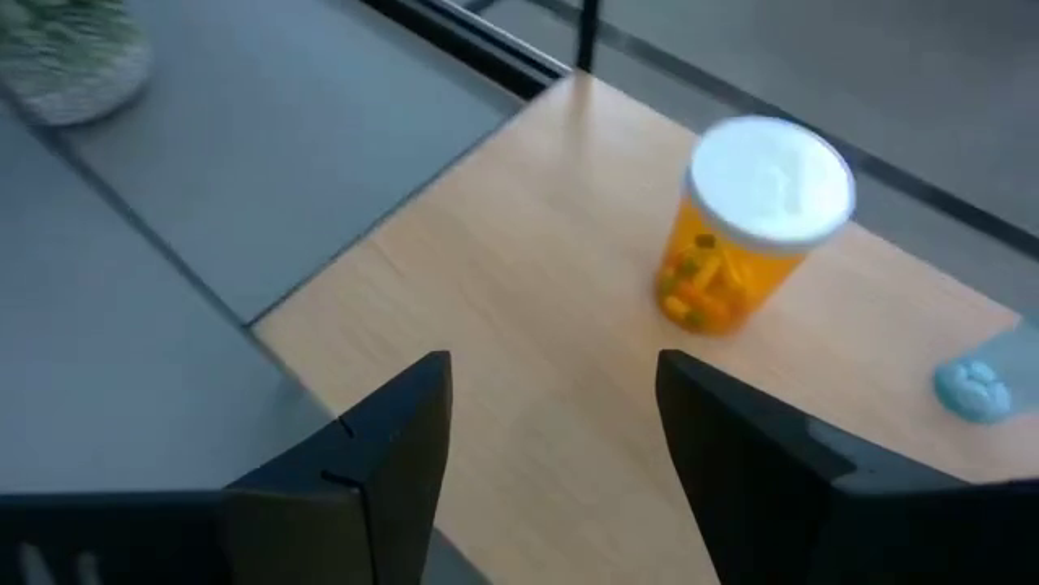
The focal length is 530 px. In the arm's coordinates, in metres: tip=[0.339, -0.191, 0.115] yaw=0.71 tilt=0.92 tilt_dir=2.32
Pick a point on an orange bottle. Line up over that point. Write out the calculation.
Orange bottle: at (745, 228)
Going straight down, the gripper lands at: (559, 466)
Error right in the picture ≈ 0.048 m
Error up in the picture ≈ 0.044 m
Picture right, in the arm's axes = (cos(yaw), sin(yaw)) = (cos(0.71), sin(0.71)) = (0.758, 0.652)
Picture up, in the arm's axes = (-sin(yaw), cos(yaw)) = (-0.652, 0.758)
Move = error right · picture right + error up · picture up = 0.048 · (0.758, 0.652) + 0.044 · (-0.652, 0.758) = (0.008, 0.065) m
New position = tip + move = (0.339, -0.191) + (0.008, 0.065) = (0.347, -0.126) m
Distance to move = √(0.008² + 0.065²) = 0.065 m
Lined up before moving (within 0.02 m)? 0.065 ≥ 0.02, so no
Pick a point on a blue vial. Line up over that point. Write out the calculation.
Blue vial: at (973, 387)
Going straight down, the gripper lands at: (559, 466)
Error right in the picture ≈ 0.137 m
Error up in the picture ≈ 0.022 m
Picture right, in the arm's axes = (cos(yaw), sin(yaw)) = (cos(0.71), sin(0.71)) = (0.758, 0.652)
Picture up, in the arm's axes = (-sin(yaw), cos(yaw)) = (-0.652, 0.758)
Move = error right · picture right + error up · picture up = 0.137 · (0.758, 0.652) + 0.022 · (-0.652, 0.758) = (0.090, 0.106) m
New position = tip + move = (0.339, -0.191) + (0.090, 0.106) = (0.429, -0.085) m
Distance to move = √(0.090² + 0.106²) = 0.139 m
Lined up before moving (within 0.02 m)? 0.139 ≥ 0.02, so no
